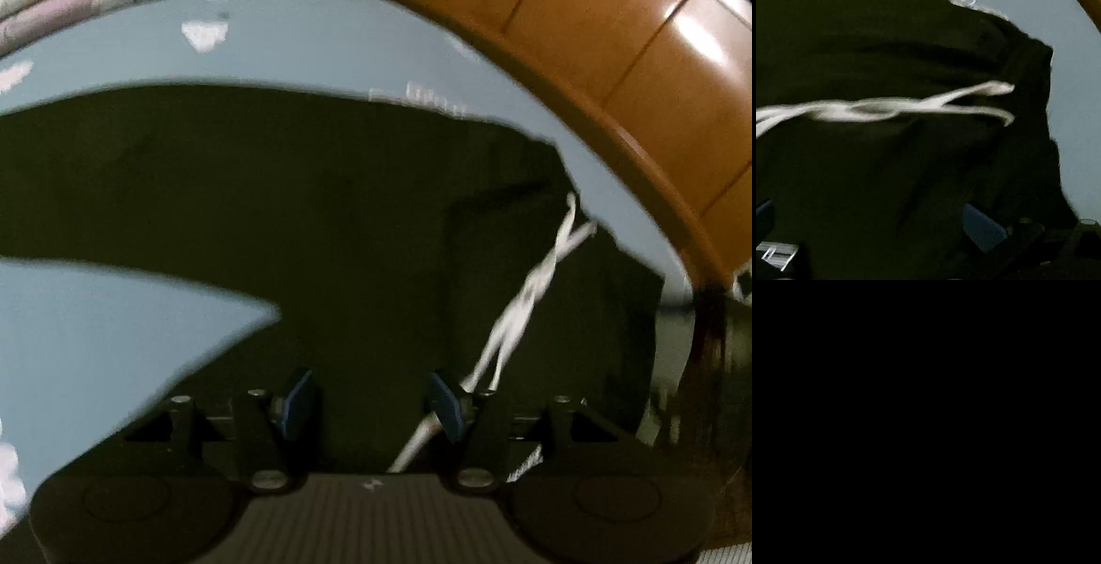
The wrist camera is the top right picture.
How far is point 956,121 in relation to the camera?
0.753ft

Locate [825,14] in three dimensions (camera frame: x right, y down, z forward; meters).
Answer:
(-0.109, -0.139, 0.284)

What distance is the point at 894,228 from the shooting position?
180 mm

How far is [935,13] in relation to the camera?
0.311m

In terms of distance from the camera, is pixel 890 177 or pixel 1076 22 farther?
pixel 1076 22

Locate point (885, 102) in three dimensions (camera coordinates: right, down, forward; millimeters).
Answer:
(-34, -29, 224)

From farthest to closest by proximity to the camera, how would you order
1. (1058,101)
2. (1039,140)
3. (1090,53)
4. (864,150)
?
(1090,53)
(1058,101)
(1039,140)
(864,150)

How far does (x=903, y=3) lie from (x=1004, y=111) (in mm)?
178

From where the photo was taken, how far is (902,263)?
0.169m

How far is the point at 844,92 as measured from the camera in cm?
22.3

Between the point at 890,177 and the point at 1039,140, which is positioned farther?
the point at 1039,140

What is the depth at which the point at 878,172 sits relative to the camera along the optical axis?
0.197m

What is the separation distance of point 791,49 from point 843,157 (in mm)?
127

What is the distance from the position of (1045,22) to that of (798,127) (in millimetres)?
386

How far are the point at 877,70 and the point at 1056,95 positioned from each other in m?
0.198

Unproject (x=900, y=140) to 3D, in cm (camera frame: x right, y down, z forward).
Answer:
(-2.0, 0.1, 21.2)

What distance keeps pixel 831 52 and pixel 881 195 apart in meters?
0.142

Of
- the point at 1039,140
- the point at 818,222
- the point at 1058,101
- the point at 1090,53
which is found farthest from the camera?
the point at 1090,53

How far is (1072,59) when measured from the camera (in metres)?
0.360

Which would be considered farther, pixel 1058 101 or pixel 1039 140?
pixel 1058 101

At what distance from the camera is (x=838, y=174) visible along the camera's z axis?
0.622 ft

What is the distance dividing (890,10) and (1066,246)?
29.8 centimetres

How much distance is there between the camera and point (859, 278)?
158 millimetres
